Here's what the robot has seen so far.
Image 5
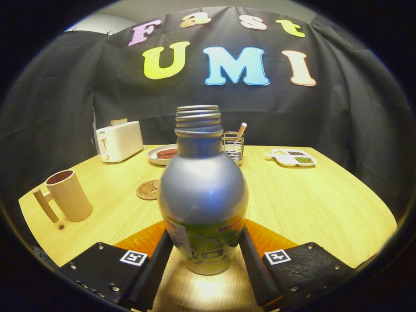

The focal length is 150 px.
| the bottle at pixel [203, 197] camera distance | 8 cm |
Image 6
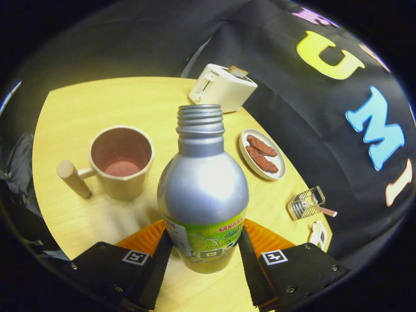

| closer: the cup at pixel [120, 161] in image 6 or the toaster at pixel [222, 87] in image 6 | the cup |
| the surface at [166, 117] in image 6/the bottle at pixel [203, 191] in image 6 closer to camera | the bottle at pixel [203, 191] in image 6 |
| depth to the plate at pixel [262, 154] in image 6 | 46 cm |
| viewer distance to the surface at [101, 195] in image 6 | 19 cm |
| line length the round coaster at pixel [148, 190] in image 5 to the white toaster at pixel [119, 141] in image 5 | 35 cm |
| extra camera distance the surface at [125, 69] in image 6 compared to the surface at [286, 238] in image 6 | 34 cm |
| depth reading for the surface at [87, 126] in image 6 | 27 cm |
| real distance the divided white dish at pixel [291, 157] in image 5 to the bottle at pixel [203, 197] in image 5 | 47 cm |
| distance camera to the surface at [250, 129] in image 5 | 71 cm |
